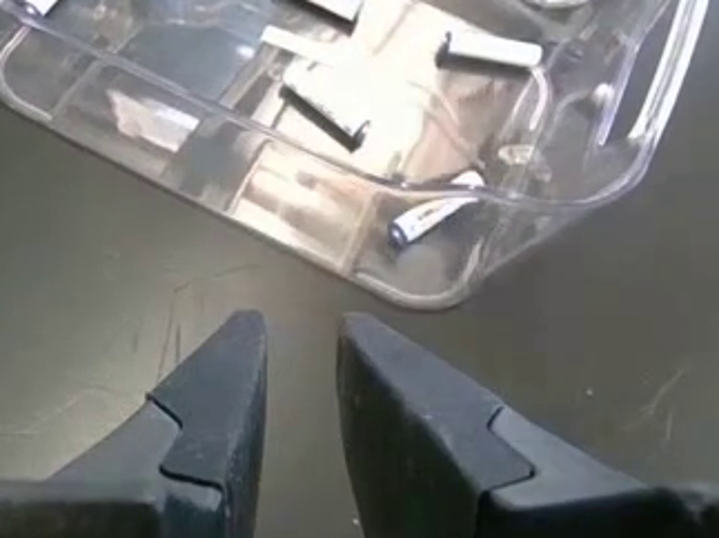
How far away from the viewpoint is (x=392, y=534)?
0.083 metres

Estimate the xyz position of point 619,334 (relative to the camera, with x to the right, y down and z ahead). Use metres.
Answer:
(0.096, 0.024, 0.295)

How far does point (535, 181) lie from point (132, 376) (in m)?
0.181

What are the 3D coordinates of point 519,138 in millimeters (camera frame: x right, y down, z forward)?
(66, -56, 321)

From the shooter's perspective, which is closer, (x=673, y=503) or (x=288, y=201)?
(x=673, y=503)

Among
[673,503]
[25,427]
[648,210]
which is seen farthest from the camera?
[648,210]

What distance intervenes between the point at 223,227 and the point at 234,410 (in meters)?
0.214

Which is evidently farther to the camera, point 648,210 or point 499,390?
point 648,210

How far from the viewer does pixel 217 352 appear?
0.087 m

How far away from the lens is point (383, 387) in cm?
8.2

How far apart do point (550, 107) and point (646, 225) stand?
0.063m

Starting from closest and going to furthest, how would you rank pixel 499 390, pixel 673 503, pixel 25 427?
pixel 673 503 < pixel 25 427 < pixel 499 390

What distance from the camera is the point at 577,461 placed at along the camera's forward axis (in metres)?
0.069

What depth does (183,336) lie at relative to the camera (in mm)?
259

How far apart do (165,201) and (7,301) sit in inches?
2.83

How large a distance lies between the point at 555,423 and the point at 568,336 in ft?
0.113

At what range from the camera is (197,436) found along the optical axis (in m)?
0.067

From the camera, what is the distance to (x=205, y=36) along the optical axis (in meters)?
0.313

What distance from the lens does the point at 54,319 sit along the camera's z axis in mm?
252

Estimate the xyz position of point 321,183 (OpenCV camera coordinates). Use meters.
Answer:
(-0.016, -0.035, 0.294)

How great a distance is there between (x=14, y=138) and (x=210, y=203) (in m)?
0.087

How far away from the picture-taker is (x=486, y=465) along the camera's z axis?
0.217 feet
